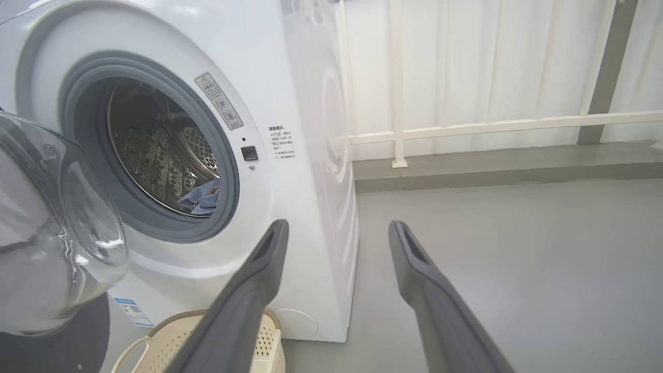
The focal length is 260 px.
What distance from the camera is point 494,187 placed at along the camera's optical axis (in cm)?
103.1

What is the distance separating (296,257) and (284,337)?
0.239m

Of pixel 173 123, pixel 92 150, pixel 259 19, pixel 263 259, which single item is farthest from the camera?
pixel 173 123

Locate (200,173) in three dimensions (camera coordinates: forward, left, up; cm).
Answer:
(75.1, 38.0, 4.2)

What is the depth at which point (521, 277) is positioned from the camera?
631mm

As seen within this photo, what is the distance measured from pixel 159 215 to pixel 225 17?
422 millimetres

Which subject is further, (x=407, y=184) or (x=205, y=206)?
(x=407, y=184)

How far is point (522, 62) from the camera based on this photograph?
36.85 inches

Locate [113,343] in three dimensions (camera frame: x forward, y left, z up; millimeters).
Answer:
(633, 560, -408)

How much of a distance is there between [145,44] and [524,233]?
1019mm

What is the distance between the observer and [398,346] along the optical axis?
1.728 feet

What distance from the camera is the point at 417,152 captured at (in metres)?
1.228

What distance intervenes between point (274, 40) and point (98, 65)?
276 millimetres

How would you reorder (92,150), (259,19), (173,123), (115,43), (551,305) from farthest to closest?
(173,123) → (551,305) → (92,150) → (115,43) → (259,19)

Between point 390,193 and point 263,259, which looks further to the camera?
point 390,193

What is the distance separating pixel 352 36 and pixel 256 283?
44.66 inches

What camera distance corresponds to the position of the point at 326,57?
474 mm

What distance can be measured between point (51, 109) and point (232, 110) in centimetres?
33.0

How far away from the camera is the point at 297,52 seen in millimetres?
316

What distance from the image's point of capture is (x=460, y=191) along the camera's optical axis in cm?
103.5

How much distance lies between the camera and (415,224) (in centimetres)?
89.8

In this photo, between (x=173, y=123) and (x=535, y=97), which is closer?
(x=173, y=123)

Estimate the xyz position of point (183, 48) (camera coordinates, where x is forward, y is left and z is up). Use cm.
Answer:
(31.9, 18.7, 18.0)
